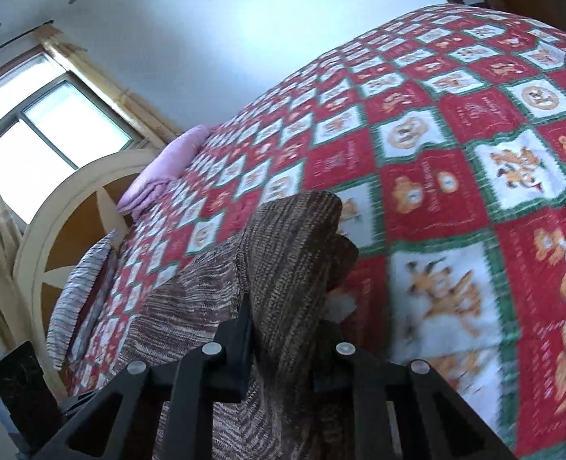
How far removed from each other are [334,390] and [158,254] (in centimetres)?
57.1

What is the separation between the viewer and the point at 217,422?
0.375ft

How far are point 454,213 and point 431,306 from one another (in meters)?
0.07

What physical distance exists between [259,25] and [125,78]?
110.2cm

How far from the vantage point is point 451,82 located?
0.762 feet

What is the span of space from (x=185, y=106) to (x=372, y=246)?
227.7 cm

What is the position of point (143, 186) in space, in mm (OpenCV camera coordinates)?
(-658, -209, 1035)

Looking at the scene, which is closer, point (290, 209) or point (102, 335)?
point (290, 209)

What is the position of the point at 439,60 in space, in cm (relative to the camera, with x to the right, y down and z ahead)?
(26.7, -28.8, 28.4)

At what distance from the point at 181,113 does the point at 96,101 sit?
83.3cm

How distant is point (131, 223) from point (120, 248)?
25.0cm

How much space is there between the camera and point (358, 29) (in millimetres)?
1326

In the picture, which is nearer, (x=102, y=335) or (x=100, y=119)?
(x=102, y=335)

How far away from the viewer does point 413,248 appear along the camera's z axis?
16.3 centimetres

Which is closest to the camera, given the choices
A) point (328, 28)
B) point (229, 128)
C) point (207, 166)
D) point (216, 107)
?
point (207, 166)

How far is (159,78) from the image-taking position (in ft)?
5.64

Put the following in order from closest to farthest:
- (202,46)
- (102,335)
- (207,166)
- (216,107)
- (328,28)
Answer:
(102,335)
(207,166)
(328,28)
(202,46)
(216,107)

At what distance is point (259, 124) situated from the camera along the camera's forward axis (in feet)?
2.19

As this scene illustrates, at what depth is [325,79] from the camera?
56.6 centimetres

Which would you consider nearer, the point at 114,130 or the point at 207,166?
the point at 207,166

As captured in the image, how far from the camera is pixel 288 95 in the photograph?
2.344ft

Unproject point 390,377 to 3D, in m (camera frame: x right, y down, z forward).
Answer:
(0.035, 0.047, 0.064)

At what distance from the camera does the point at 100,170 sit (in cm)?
118.5
